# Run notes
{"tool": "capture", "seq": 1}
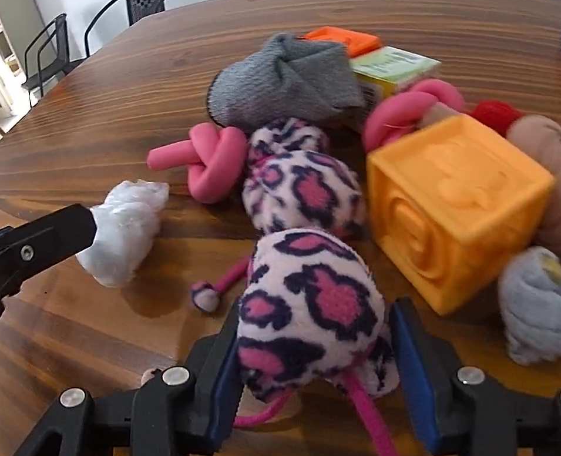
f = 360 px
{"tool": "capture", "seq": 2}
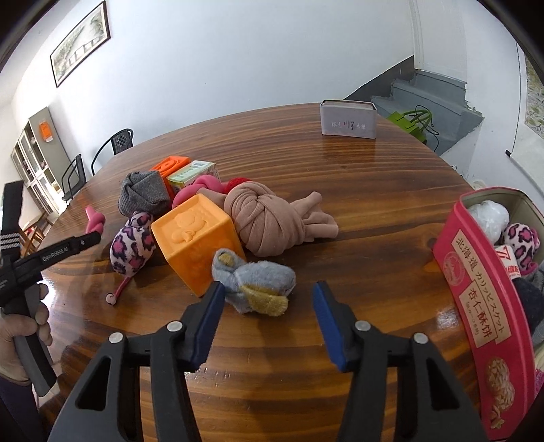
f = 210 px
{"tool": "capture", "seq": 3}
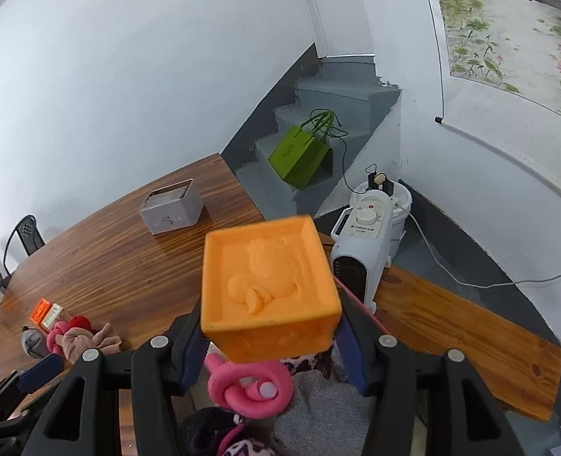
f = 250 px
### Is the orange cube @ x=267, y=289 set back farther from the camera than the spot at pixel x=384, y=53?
No.

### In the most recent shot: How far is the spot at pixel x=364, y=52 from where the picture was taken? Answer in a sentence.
Along the camera's viewing axis, the spot at pixel x=364, y=52 is 114.3cm out.

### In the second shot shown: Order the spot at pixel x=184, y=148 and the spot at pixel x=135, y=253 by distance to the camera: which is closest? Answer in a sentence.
For the spot at pixel x=184, y=148 versus the spot at pixel x=135, y=253, closer to the camera is the spot at pixel x=135, y=253.

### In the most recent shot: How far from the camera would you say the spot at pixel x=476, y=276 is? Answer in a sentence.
Looking through the camera, the spot at pixel x=476, y=276 is about 86.0cm away.

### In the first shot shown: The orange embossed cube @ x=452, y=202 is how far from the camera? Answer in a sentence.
The distance from the camera to the orange embossed cube @ x=452, y=202 is 11.1cm.

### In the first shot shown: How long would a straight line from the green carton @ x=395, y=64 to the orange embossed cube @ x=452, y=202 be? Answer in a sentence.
The orange embossed cube @ x=452, y=202 lies at a distance from the green carton @ x=395, y=64 of about 12.1cm.

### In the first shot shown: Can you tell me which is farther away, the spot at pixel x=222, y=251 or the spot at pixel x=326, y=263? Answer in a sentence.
Given the spot at pixel x=222, y=251 and the spot at pixel x=326, y=263, the farther one from the lens is the spot at pixel x=222, y=251.

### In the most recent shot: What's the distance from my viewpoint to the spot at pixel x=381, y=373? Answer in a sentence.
The distance from the camera to the spot at pixel x=381, y=373 comes out to 6.4cm.

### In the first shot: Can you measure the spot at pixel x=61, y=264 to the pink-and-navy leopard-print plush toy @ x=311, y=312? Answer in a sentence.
The actual distance between the spot at pixel x=61, y=264 and the pink-and-navy leopard-print plush toy @ x=311, y=312 is close to 19.7cm.

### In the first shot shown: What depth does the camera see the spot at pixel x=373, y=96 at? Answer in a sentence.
Looking through the camera, the spot at pixel x=373, y=96 is about 19.0cm away.

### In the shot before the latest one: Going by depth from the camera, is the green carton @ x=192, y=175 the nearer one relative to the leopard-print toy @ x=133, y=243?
No.

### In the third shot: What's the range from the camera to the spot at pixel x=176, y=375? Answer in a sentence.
Looking through the camera, the spot at pixel x=176, y=375 is about 6.2cm away.

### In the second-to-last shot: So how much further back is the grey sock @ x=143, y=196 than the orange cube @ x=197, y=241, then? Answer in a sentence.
From the viewpoint, the grey sock @ x=143, y=196 is farther than the orange cube @ x=197, y=241 by approximately 5.8cm.

